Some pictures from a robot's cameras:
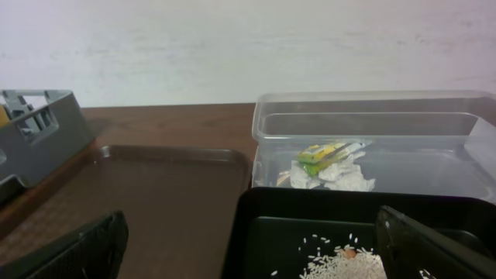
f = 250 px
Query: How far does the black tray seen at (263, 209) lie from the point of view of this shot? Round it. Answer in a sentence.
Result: The depth is 31 centimeters.
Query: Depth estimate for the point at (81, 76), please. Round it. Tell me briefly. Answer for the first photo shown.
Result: Roughly 62 centimeters from the viewpoint.
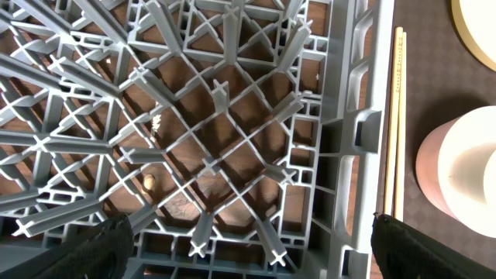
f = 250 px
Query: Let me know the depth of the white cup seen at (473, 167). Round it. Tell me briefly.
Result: 20 centimeters, roughly.
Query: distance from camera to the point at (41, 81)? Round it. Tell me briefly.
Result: Roughly 22 centimeters.
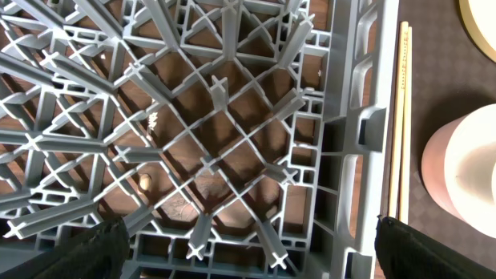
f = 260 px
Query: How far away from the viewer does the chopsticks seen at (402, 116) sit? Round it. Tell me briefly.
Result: Roughly 26 centimeters.
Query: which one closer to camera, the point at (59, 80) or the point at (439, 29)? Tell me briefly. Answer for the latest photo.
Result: The point at (59, 80), by the look of it.
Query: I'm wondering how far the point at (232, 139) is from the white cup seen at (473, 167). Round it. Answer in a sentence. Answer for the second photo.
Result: My estimate is 21 centimeters.
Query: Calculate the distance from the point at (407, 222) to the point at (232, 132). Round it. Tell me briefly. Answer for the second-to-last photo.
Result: Looks like 21 centimeters.
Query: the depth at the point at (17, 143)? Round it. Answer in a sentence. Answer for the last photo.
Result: Its depth is about 21 centimeters.
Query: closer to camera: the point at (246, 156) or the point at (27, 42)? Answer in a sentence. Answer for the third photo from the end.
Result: The closer one is the point at (246, 156).
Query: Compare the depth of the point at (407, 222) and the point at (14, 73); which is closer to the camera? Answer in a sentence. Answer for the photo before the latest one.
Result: The point at (14, 73) is closer to the camera.
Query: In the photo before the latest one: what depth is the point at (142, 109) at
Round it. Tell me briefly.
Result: About 25 centimeters from the camera.
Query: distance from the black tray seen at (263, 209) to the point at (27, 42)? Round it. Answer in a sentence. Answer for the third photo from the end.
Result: It comes to 68 centimeters.
